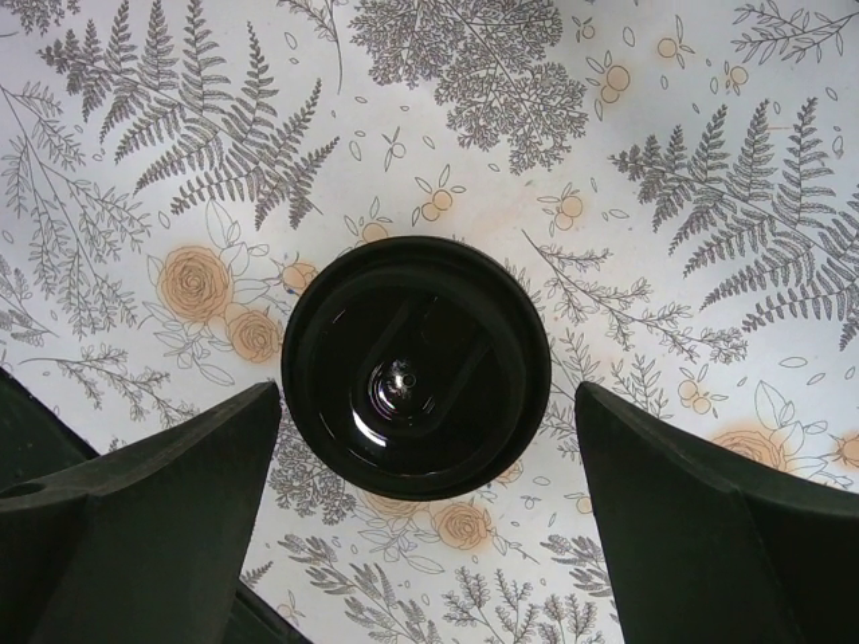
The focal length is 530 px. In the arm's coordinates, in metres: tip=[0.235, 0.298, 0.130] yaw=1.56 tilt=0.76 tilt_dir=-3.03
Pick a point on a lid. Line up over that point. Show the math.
Lid: at (416, 368)
Spot straight below the gripper: (430, 385)
Gap right in the image ≈ -0.004 m
Gap up in the image ≈ 0.005 m
Image right, in the arm's axes = (cos(yaw), sin(yaw)) = (cos(1.56), sin(1.56)) = (0.011, 1.000)
Image up, in the arm's axes = (-sin(yaw), cos(yaw)) = (-1.000, 0.011)
Move = gap right × image right + gap up × image up = -0.004 × (0.011, 1.000) + 0.005 × (-1.000, 0.011) = (-0.005, -0.004) m
Target = tip + move = (0.235, 0.298) + (-0.005, -0.004) = (0.230, 0.294) m
Distance to move = √((-0.005)² + (-0.004)²) = 0.006 m
Lined up before the move (within 0.02 m)? 0.006 < 0.02, so yes
